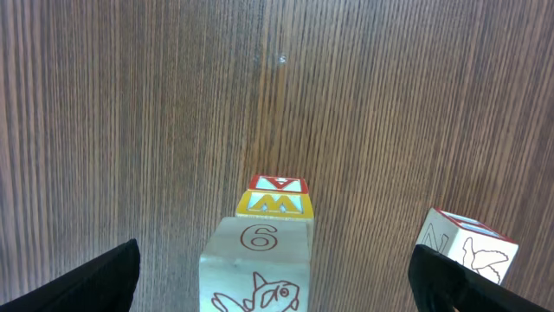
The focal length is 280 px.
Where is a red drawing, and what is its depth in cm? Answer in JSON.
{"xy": [258, 241], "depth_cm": 8.6}
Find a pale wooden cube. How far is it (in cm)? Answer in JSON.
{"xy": [254, 258], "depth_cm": 7.7}
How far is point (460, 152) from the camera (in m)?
0.156
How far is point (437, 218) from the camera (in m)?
0.152
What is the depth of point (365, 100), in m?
0.153
